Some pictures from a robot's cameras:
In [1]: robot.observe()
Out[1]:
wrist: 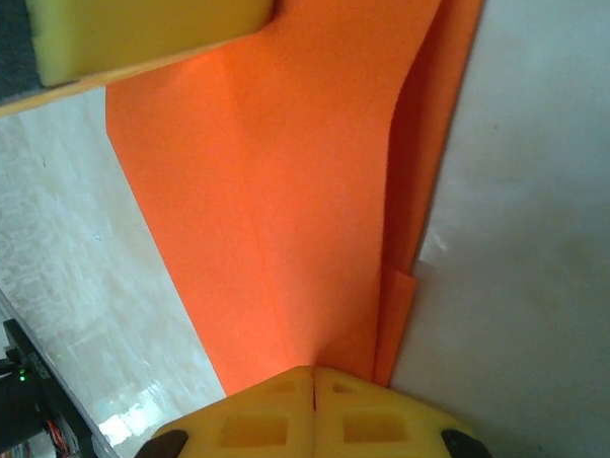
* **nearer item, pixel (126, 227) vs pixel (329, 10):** pixel (329, 10)
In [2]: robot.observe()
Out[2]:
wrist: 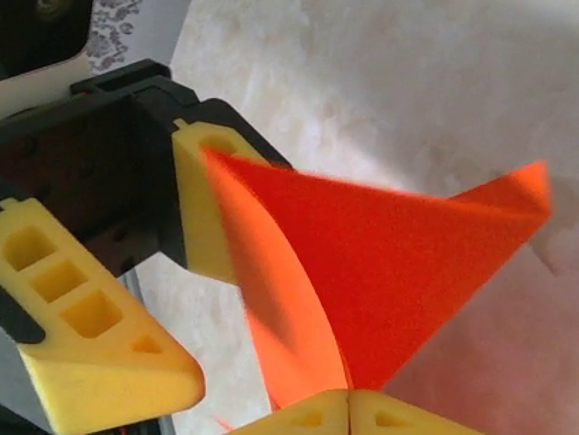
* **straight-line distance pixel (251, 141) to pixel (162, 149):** 1.1 inches
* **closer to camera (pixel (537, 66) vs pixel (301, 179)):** pixel (301, 179)
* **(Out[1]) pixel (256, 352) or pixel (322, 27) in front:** pixel (322, 27)
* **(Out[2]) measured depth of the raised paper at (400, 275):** 4.5 inches
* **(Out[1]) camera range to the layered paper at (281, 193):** 3.1 inches
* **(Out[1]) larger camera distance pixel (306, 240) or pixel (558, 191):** pixel (306, 240)
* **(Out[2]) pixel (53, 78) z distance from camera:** 6.9 inches
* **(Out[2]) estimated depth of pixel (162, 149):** 7.1 inches
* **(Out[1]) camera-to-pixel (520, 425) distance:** 2.4 inches
